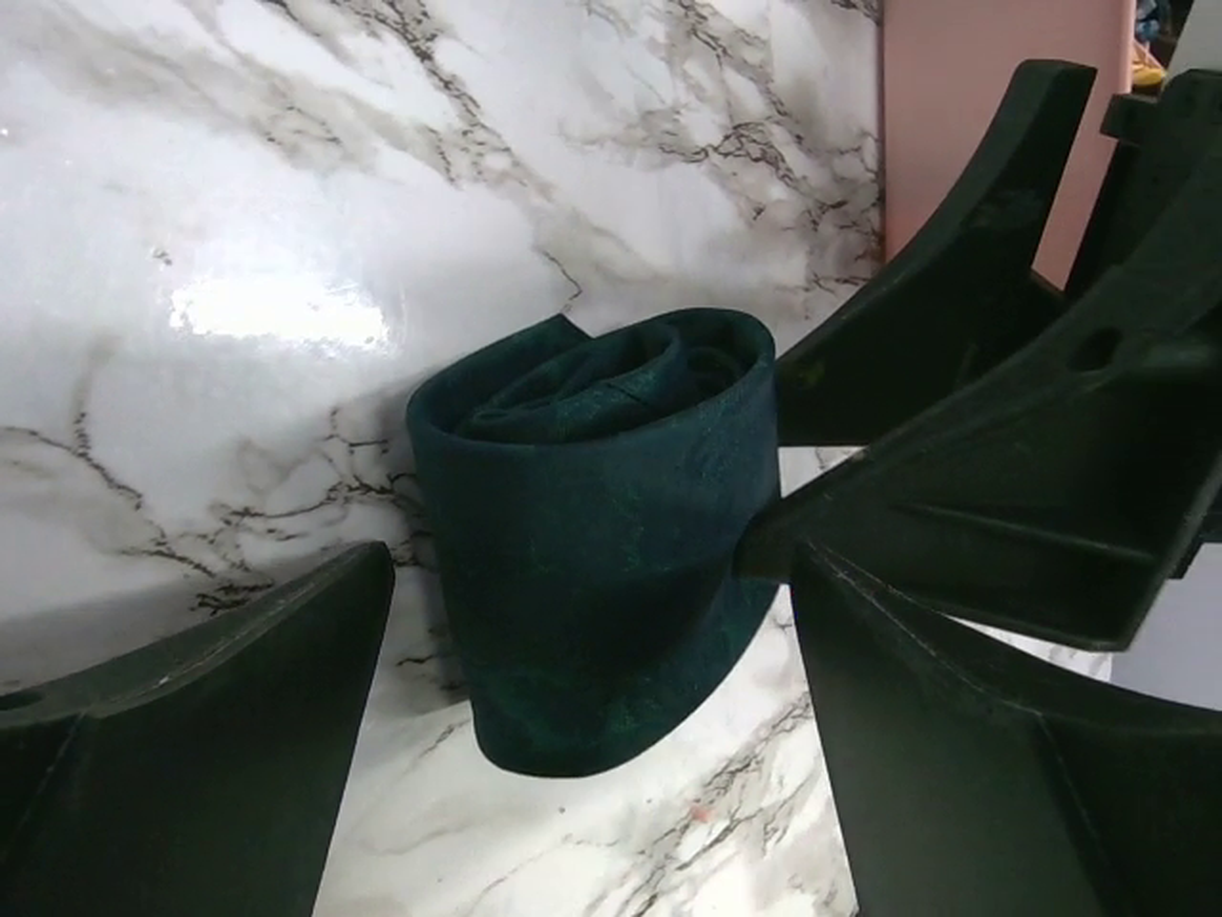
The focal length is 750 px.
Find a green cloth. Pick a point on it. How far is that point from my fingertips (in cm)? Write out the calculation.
Where the fingertips would meet: at (583, 562), depth ≈ 14.9 cm
Green cloth: at (596, 472), depth ≈ 12.8 cm
Ahead = object depth − fingertip depth = 12.8 − 14.9 = -2.1 cm
Right of the fingertips ≈ 0.3 cm
Down from the fingertips ≈ -1.8 cm
Straight-line distance = √(ahead² + right² + down²) = √((-2.1)² + 0.3² + (-1.8)²) = 2.8 cm
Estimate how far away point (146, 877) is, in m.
0.076
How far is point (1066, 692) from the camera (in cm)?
7.4
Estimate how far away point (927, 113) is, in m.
0.272
